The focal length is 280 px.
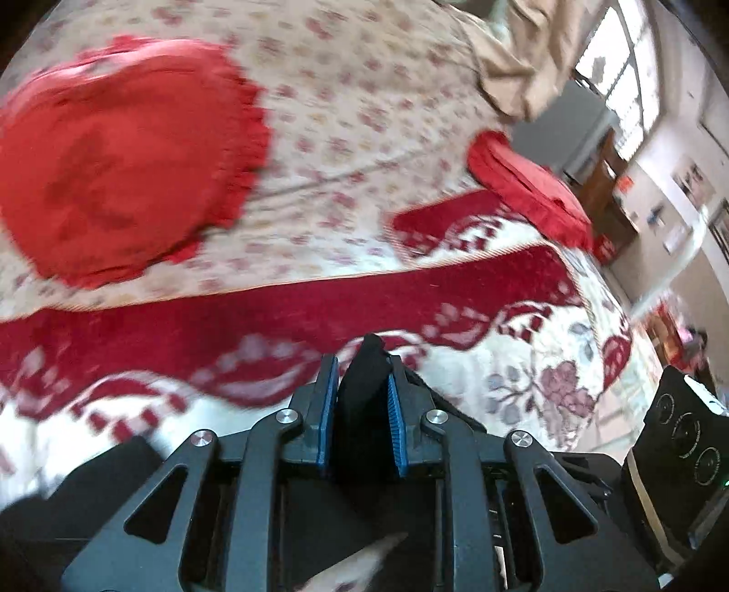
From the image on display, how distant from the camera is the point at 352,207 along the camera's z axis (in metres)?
0.499

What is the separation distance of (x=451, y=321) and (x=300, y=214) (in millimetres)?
297

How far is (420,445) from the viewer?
7.4 centimetres

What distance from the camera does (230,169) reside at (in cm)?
29.3

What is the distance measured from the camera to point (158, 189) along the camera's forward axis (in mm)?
237

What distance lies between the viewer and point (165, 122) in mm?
196

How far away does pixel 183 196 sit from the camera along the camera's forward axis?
266mm

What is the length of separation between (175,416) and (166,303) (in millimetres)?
128

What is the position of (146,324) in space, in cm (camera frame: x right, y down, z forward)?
(-22.1, 2.6, 22.5)

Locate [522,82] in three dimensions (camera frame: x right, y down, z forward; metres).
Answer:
(0.442, -0.590, 0.500)

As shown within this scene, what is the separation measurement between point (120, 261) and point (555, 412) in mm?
647

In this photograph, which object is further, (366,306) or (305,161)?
(305,161)

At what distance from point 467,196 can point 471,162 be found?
12.6 cm

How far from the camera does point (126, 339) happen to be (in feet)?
0.671

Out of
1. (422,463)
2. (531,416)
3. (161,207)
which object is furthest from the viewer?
(531,416)

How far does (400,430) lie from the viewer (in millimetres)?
80

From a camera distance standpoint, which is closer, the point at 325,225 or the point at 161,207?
the point at 161,207

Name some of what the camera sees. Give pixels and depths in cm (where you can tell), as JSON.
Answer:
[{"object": "round red frilled cushion", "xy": [119, 158]}, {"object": "black pants", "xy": [361, 387], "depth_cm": 12.2}, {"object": "floral cream sheet", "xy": [346, 91], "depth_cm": 41.9}, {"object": "red-and-white blanket", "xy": [274, 319], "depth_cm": 28.3}]
